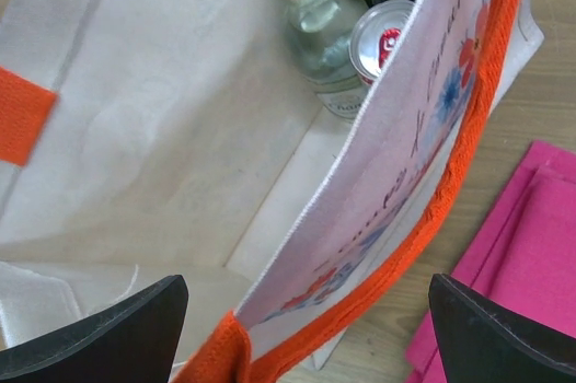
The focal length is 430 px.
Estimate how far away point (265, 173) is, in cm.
39.6
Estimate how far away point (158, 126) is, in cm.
26.9
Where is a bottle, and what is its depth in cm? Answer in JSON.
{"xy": [323, 8], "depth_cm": 25.8}
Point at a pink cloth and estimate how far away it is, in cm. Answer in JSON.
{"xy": [568, 251], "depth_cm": 28.8}
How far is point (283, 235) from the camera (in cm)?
40.2
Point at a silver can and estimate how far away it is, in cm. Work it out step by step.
Location: (377, 30)
Edge pixels: (357, 71), (393, 0)
Span in pixels = √((393 - 357)² + (71 - 0)²) = 80 px
Actual span ≈ 4.6 cm
Distance from the camera = focal length × actual span / span in pixels = 430 × 4.6 / 80 = 24.7 cm
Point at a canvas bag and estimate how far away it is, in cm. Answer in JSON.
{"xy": [186, 158], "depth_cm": 29.8}
